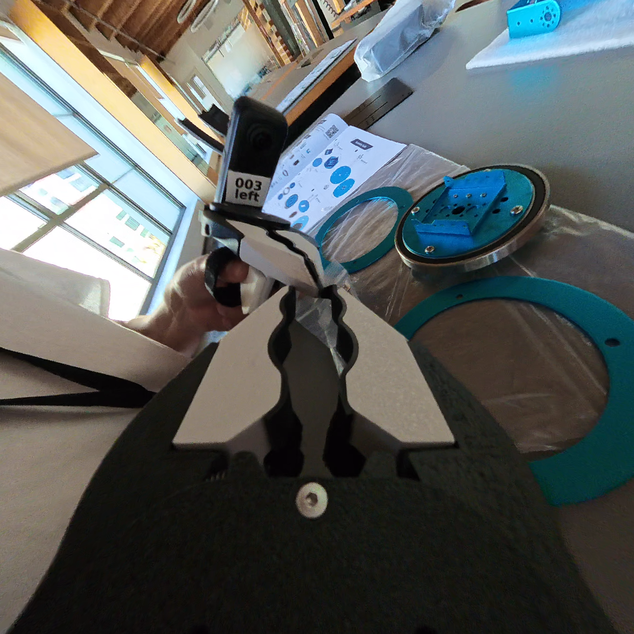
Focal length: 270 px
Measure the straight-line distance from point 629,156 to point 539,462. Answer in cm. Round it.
About 19 cm.
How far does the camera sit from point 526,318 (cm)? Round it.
Point 526,318 sits about 14 cm away.
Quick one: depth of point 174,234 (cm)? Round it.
Depth: 348 cm.
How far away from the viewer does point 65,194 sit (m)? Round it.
Maybe 2.46 m.
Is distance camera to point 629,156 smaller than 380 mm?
Yes
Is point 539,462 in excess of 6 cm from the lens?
Yes
